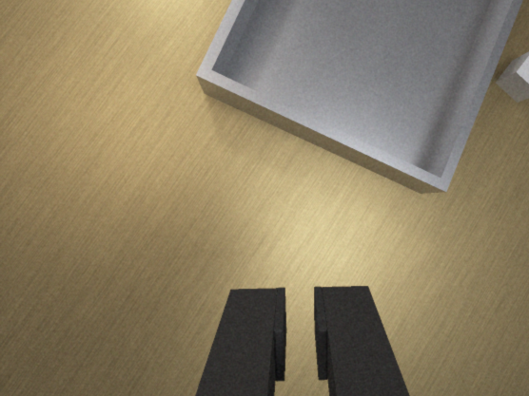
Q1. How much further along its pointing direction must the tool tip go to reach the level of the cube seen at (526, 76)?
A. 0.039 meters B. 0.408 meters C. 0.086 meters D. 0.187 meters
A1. D

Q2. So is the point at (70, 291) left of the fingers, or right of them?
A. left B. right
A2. A

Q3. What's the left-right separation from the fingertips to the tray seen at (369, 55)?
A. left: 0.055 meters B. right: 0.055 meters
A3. B

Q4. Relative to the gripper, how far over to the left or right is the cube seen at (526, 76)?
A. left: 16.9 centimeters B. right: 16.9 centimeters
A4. B

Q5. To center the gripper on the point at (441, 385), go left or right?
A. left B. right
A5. B

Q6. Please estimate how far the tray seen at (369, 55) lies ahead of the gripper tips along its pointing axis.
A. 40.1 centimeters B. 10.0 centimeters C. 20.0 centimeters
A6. C

